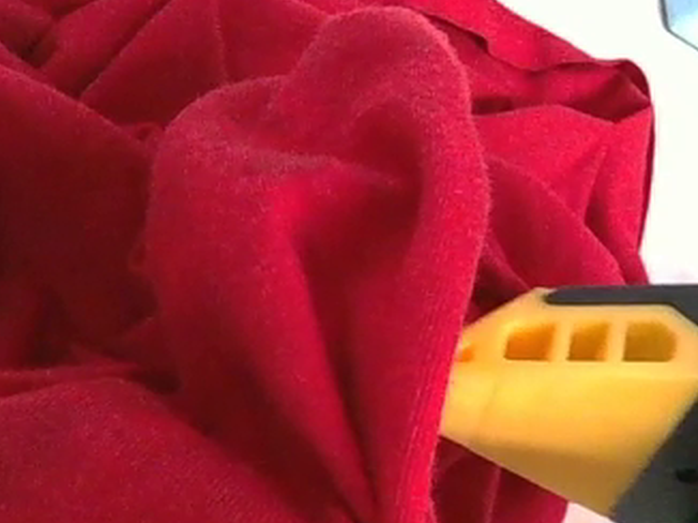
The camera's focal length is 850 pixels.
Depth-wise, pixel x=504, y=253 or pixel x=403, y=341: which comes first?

pixel x=403, y=341

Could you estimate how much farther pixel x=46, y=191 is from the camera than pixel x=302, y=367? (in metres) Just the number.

0.083

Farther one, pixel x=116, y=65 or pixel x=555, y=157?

pixel x=555, y=157

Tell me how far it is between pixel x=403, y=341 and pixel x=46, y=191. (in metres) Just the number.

0.115

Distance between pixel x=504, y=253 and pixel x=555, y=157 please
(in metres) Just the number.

0.075

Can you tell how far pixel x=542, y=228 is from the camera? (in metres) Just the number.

0.275

